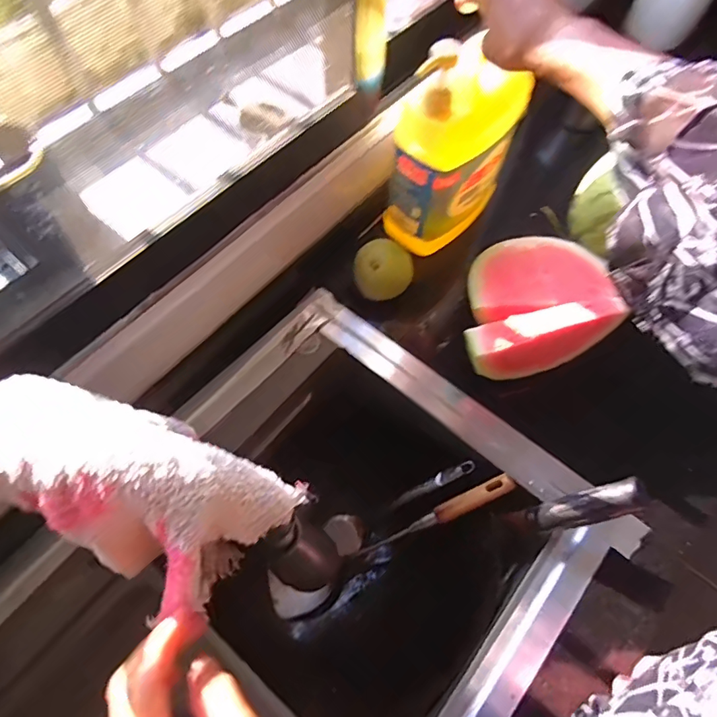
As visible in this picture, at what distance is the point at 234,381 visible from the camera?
64.9 cm

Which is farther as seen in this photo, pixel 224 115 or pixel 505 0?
pixel 224 115

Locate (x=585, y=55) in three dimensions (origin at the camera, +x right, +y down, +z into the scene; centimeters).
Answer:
(17.4, -23.3, 37.1)

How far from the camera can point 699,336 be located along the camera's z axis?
0.983 ft

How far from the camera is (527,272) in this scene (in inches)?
25.07

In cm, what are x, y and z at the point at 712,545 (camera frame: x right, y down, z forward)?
(41.8, 22.0, 57.1)

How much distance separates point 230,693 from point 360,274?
0.51m

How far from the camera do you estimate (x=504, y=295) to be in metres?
0.61

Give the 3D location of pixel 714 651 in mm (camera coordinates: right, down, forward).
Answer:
(172, 142, 234)

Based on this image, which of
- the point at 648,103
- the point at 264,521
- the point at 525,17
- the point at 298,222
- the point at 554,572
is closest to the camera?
the point at 264,521

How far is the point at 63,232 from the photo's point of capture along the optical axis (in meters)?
0.54

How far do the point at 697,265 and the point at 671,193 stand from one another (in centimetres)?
5.7

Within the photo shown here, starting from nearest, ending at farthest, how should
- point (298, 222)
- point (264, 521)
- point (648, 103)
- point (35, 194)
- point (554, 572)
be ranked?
point (264, 521) < point (648, 103) < point (35, 194) < point (554, 572) < point (298, 222)

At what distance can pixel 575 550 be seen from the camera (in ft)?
2.01

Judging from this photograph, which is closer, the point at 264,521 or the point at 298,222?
the point at 264,521

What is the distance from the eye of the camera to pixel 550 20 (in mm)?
402

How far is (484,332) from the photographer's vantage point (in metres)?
0.58

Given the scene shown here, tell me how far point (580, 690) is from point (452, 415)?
323 mm

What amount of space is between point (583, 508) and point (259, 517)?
1.238 ft

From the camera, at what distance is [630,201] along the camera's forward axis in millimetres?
339

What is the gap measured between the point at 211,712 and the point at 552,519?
40.9 cm

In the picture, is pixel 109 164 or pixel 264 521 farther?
pixel 109 164

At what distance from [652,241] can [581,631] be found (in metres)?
0.44
